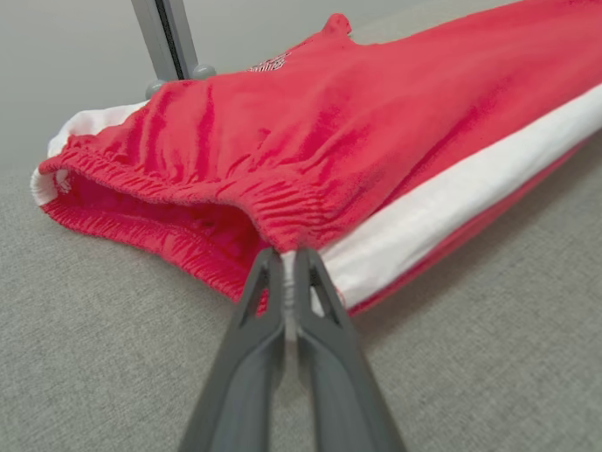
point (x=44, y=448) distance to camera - 14.2 centimetres
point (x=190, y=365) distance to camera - 15.7 centimetres
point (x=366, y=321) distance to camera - 16.2 centimetres
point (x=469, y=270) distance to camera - 17.4 centimetres
